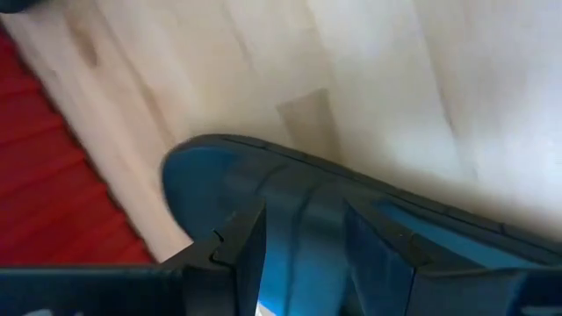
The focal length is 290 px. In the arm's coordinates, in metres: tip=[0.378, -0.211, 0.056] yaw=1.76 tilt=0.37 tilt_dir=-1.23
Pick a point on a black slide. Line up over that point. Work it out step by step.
Black slide: at (285, 189)
Where the gripper would land: (339, 155)
Offset right in the picture ≈ -0.021 m
Offset up in the picture ≈ -0.010 m
Picture right, in the arm's axes = (cos(yaw), sin(yaw)) = (cos(1.76), sin(1.76)) = (-0.188, 0.982)
Picture up, in the arm's axes = (-sin(yaw), cos(yaw)) = (-0.982, -0.188)
Move = offset right × picture right + offset up × picture up = -0.021 × (-0.188, 0.982) + (-0.010) × (-0.982, -0.188) = (0.014, -0.019) m
New position = tip + move = (0.378, -0.211) + (0.014, -0.019) = (0.392, -0.230) m
Length of the move = √(0.014² + (-0.019)²) = 0.024 m
Lined up before the move (within 0.02 m)? 0.024 ≥ 0.02, so no
